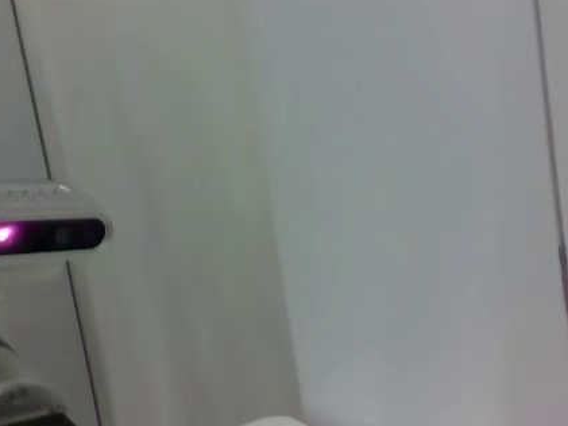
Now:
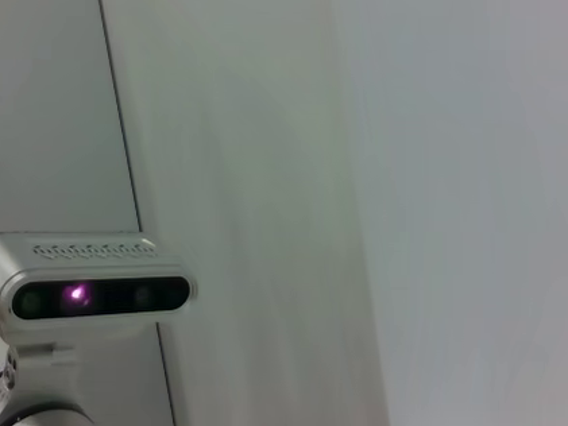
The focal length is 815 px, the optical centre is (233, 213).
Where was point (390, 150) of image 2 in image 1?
[295, 120]
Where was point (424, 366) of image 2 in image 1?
[327, 321]
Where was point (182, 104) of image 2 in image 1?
[98, 81]
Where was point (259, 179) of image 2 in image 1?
[175, 154]
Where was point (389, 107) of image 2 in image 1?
[293, 79]
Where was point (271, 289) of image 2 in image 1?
[188, 260]
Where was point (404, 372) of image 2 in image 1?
[310, 329]
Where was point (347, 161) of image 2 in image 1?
[258, 134]
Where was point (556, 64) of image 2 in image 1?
[437, 37]
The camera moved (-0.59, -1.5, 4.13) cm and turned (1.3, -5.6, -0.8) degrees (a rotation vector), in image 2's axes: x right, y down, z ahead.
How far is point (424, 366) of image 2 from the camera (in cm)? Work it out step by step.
Match in image 1: (327, 321)
Lens distortion: small
Corrected for the turn = (327, 321) rotated by (-1.3, 5.6, 0.8) degrees = (408, 344)
Disparity in y = 344 - 366 = -22 px
Pixels from centre = 344 - 213 = 131 px
Depth = (focal length · move down - pixels from centre · move ahead) / disparity = (815 · (-1.5) - 131 · 4.13) / (-22) = (-1222.5 - 541.03) / (-22) = -1763.53 / (-22) = 80.2 cm
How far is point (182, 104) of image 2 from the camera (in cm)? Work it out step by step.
Match in image 1: (98, 81)
Lens distortion: small
Corrected for the turn = (98, 81) rotated by (-1.3, 5.6, 0.8) degrees = (181, 100)
Disparity in y = 100 - 104 = -4 px, too small to triangulate
Estimated depth ≈ 175.1 cm
